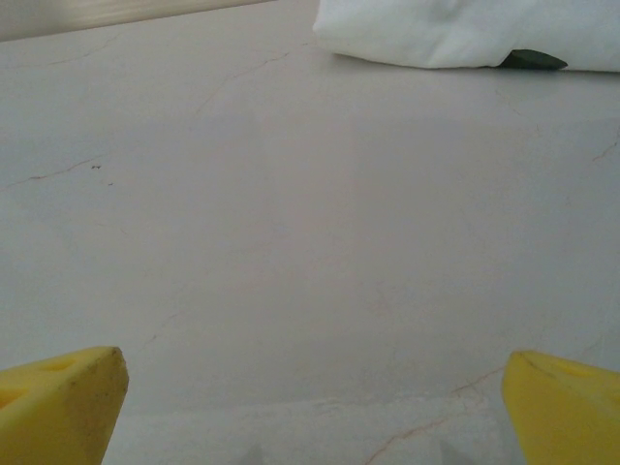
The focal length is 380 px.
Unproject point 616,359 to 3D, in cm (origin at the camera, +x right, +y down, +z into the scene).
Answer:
(11.4, 4.7, 13.9)

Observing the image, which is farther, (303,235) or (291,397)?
(303,235)

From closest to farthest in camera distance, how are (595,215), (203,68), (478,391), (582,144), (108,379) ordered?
(108,379) → (478,391) → (595,215) → (582,144) → (203,68)

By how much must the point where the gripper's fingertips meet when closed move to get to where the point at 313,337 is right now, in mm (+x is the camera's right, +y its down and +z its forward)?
(1, 10, 66)

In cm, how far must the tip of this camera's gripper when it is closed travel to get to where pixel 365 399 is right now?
6.0

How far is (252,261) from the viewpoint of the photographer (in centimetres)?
18.7

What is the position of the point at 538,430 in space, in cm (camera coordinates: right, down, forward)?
(5.0, 4.3, 8.2)

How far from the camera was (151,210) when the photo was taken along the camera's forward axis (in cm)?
21.8

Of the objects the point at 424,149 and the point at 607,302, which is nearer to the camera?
the point at 607,302

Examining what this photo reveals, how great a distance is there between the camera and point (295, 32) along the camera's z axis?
0.328 metres

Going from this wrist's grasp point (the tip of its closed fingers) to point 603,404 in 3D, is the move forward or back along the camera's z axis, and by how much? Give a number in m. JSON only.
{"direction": "back", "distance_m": 0.028}

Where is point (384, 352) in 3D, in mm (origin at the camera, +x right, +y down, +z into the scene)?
(30, 48, 152)

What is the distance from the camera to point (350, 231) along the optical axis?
191 mm

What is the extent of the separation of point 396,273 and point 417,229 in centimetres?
2.8

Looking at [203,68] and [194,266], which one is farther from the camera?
[203,68]

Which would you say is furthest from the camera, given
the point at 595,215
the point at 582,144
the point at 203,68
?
the point at 203,68

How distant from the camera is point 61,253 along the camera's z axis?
0.678 ft

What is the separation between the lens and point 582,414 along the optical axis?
6.9 centimetres

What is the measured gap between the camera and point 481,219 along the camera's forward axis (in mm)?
185

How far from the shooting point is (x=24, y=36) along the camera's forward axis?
0.407 metres

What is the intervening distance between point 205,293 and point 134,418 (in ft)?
0.190

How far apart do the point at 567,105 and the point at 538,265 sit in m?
0.124

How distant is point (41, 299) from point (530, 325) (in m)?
0.226

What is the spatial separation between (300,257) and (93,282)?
0.106m

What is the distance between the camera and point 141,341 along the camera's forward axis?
16.8 centimetres

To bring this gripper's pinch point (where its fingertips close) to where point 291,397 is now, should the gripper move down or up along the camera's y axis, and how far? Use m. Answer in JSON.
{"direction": "down", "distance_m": 0.030}

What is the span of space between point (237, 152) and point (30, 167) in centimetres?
14.7
